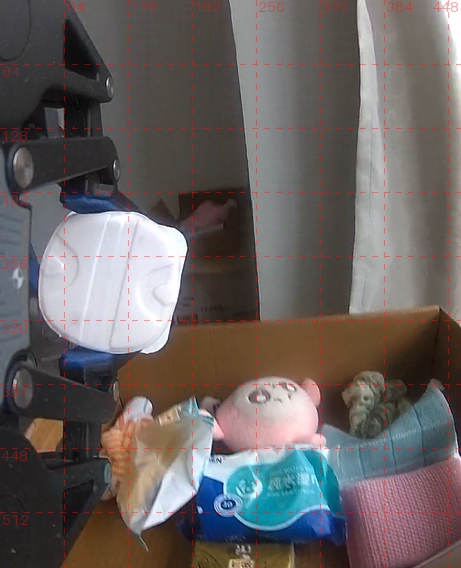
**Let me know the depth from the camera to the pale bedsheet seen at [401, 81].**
~70.3 centimetres

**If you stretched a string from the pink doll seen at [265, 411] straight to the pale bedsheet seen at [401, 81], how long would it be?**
~76.5 centimetres

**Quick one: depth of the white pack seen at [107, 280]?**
~10.8 centimetres

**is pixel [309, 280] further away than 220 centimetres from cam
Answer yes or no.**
no

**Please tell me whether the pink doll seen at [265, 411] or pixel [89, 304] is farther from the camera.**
the pink doll seen at [265, 411]

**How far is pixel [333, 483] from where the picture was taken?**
~28.5 centimetres

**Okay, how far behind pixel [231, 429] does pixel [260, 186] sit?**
~54.8 centimetres

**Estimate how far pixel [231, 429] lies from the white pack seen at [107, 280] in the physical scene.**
~28.0 centimetres

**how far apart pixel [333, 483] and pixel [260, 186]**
~73.4 centimetres

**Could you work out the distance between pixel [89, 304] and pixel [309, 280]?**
~86.2 centimetres

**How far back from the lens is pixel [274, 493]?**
~28.1 centimetres

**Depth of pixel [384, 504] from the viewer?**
~25.1 centimetres

